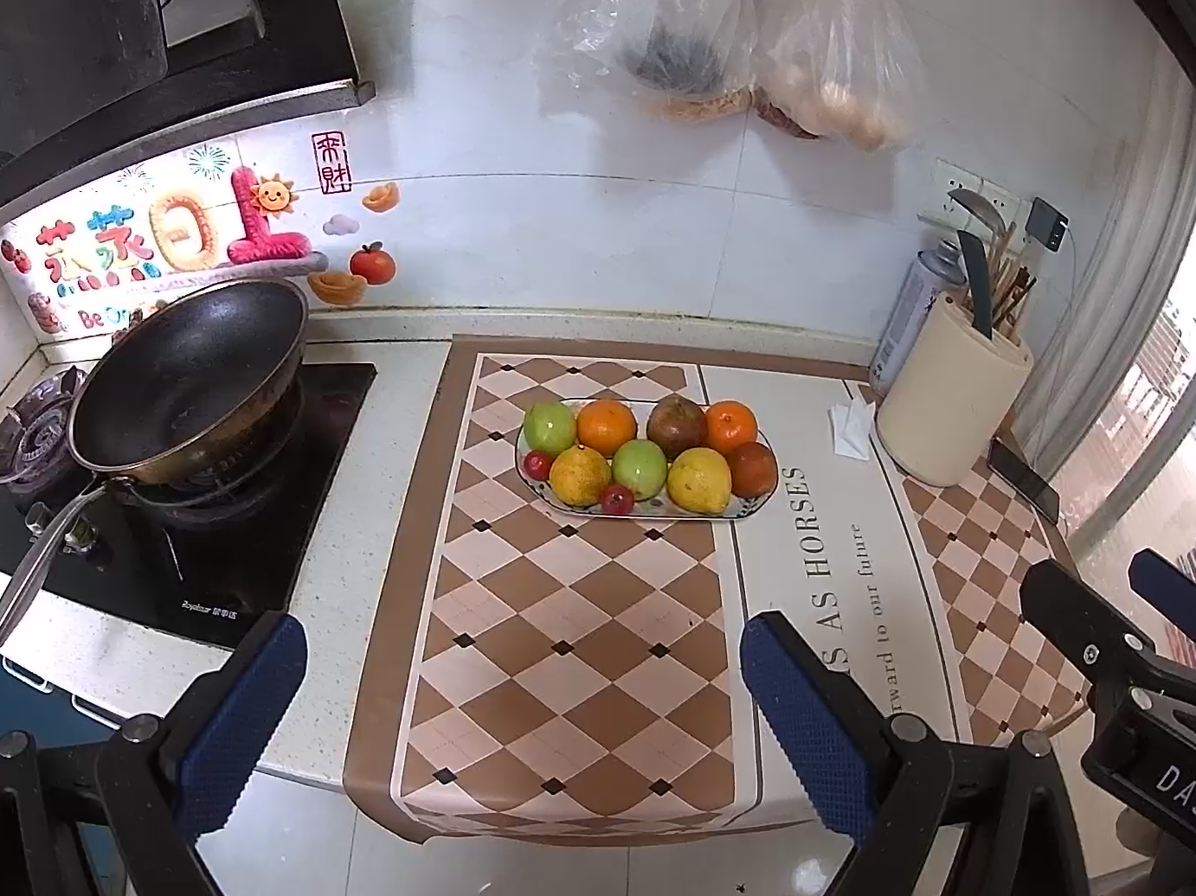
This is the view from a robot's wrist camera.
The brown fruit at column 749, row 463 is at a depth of 19.2 inches.
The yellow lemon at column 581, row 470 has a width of 2.1 inches.
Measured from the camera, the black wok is 22.7 inches away.
